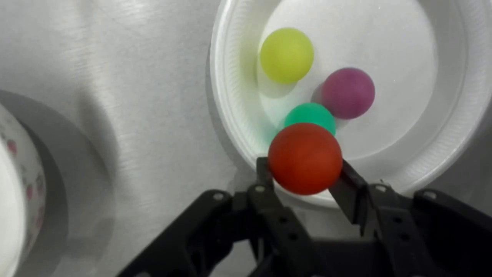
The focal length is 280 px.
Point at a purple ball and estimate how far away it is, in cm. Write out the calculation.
Pixel: (349, 91)
Opposite edges: (322, 93), (374, 93)
Apparent span = 374 - 322 = 52 px
Actual span ≈ 3.6 cm
Distance from the camera = focal length * actual span / apparent span = 280 * 3.6 / 52 = 19.4 cm
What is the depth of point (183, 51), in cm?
22.3
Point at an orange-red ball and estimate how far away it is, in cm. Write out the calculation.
Pixel: (305, 152)
Opposite edges: (268, 159), (342, 159)
Apparent span = 342 - 268 = 74 px
Actual span ≈ 3.9 cm
Distance from the camera = focal length * actual span / apparent span = 280 * 3.9 / 74 = 14.8 cm
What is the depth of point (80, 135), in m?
0.227
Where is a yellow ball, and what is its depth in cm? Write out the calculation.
Pixel: (287, 52)
Opposite edges: (278, 81), (295, 29)
Apparent span = sqrt((295 - 278)^2 + (81 - 29)^2) = 55 px
Actual span ≈ 3.9 cm
Distance from the camera = focal length * actual span / apparent span = 280 * 3.9 / 55 = 19.9 cm
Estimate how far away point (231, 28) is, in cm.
20.2
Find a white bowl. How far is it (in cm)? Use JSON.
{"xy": [416, 42], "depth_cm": 23.0}
